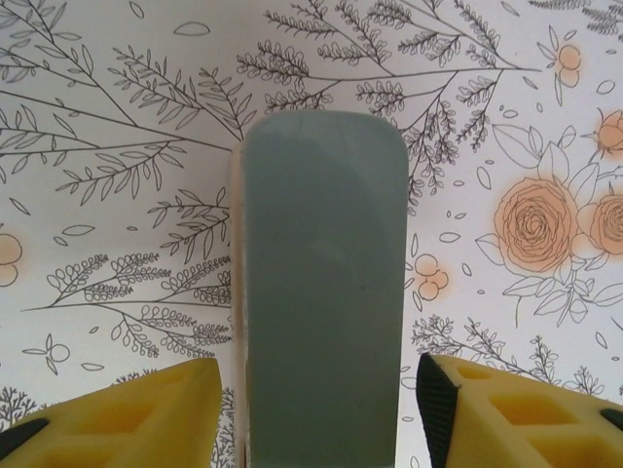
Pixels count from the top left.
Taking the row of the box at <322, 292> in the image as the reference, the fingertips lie below it.
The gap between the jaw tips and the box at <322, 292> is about 0.032 m.
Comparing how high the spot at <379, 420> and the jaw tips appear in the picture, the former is lower.
